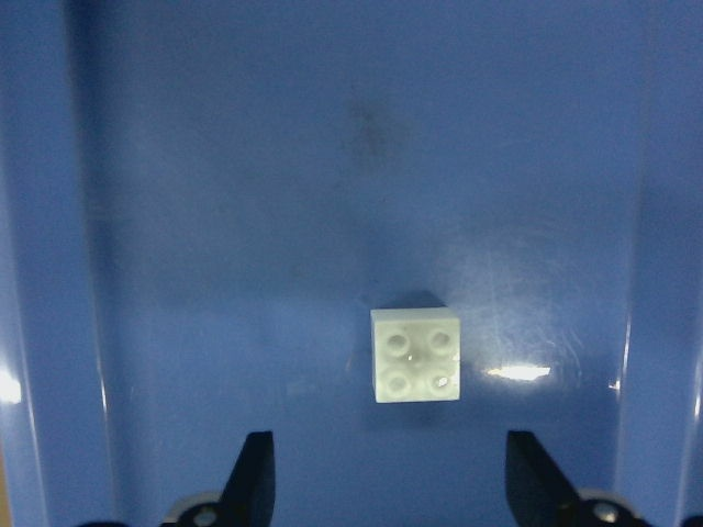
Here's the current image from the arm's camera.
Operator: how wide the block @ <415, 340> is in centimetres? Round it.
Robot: 3 centimetres
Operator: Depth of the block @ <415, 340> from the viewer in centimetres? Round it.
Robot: 19 centimetres
